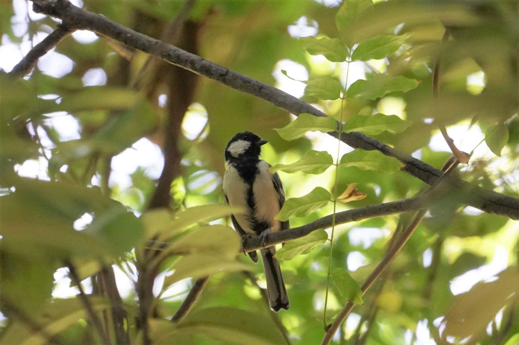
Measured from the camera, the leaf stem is 54.7 cm away.
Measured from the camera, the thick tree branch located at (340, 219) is 55.8 cm away.
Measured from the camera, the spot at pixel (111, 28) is 59.0 cm away.
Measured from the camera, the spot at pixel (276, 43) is 71.4 cm away.
